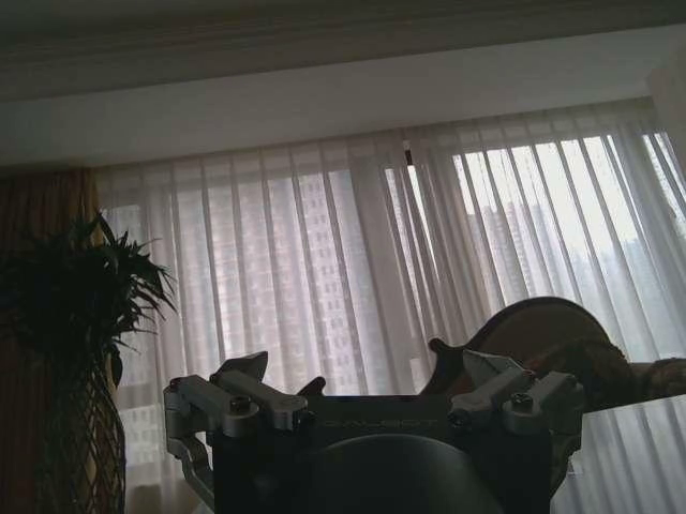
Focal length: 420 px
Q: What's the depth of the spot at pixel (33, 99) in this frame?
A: 1.79 meters
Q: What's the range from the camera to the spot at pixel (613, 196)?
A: 2.78 meters
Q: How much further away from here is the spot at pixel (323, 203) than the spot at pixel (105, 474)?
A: 1.00 meters
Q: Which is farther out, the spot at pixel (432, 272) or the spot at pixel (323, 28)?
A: the spot at pixel (432, 272)
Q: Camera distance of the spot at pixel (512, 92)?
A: 2.41 meters
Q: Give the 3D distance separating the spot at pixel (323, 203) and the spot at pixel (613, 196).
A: 1.93 meters
